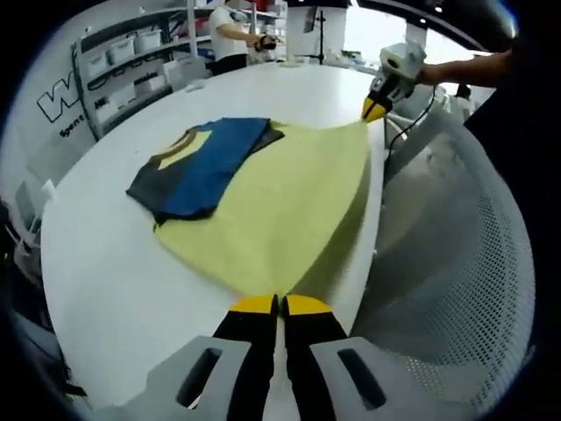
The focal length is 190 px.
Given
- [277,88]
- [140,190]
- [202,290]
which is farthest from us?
[277,88]

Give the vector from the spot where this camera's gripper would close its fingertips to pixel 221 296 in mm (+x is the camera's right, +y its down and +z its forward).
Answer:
(-65, 43, 53)

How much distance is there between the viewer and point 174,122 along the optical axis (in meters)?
0.490

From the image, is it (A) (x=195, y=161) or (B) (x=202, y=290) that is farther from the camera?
(A) (x=195, y=161)

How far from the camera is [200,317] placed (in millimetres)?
161

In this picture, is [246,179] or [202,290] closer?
[202,290]

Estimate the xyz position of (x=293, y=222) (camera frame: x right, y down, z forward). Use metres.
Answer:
(0.012, 0.015, 0.233)

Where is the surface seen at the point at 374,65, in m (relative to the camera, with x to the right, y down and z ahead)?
(1.873, -2.985, 2.629)

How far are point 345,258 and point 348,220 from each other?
2.23 inches

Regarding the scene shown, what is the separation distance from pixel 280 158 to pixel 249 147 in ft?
0.221

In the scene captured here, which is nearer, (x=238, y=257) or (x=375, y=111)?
(x=238, y=257)

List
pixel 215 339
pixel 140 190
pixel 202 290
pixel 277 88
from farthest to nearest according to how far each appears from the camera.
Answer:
pixel 277 88
pixel 140 190
pixel 202 290
pixel 215 339

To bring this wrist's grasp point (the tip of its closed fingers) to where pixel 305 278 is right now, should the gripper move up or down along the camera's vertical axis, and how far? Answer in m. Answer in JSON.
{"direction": "down", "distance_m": 0.021}

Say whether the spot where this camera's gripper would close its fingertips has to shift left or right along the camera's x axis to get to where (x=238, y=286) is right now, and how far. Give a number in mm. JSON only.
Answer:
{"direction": "left", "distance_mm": 45}

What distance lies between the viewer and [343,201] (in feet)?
0.842

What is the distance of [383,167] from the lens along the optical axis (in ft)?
1.066

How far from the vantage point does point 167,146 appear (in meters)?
0.383

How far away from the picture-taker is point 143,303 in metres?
0.159

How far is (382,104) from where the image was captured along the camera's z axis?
0.898ft

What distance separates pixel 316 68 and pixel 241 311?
66.98 inches

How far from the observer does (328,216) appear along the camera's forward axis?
0.793ft

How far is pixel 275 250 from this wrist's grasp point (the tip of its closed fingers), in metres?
0.081

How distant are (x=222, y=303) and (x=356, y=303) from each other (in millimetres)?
144

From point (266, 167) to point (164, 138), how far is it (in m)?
0.349

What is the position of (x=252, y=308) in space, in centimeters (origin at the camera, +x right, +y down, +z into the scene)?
(-1.7, 5.3, 9.0)

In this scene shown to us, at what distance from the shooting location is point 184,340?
0.141m

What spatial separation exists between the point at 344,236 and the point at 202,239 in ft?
0.593
